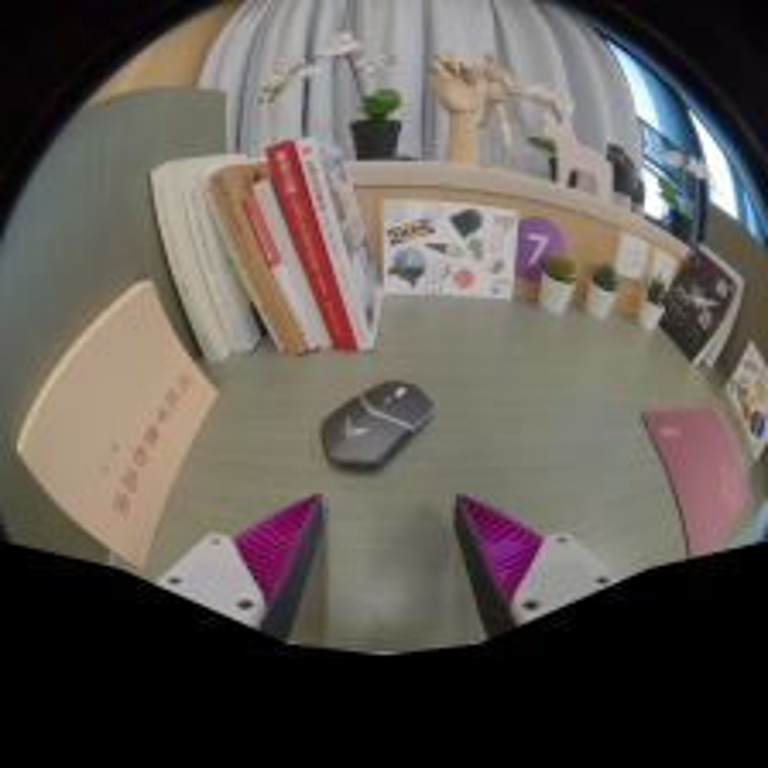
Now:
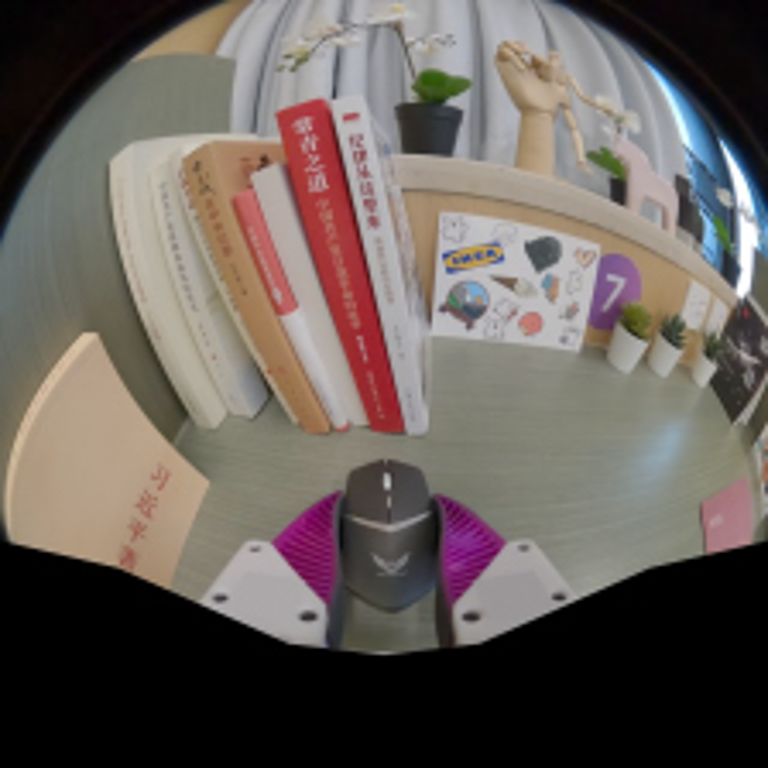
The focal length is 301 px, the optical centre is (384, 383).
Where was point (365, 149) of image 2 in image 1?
[315, 168]
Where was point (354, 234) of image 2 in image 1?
[312, 216]
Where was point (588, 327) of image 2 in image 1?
[515, 278]
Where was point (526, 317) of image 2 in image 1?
[458, 273]
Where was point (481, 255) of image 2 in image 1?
[416, 229]
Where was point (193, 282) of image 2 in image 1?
[213, 253]
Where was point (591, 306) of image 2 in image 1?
[516, 261]
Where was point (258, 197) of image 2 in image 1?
[257, 198]
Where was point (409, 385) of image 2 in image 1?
[355, 309]
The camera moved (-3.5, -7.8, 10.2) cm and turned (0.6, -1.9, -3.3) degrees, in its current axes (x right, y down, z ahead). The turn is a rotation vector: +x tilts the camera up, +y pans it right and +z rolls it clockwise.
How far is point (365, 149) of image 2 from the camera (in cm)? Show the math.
In image 1: (315, 168)
Lens distortion: too large to triangulate
Depth ≈ 11.5 cm
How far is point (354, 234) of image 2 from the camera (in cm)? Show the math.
In image 1: (312, 216)
Lens distortion: too large to triangulate
Depth ≈ 14.6 cm
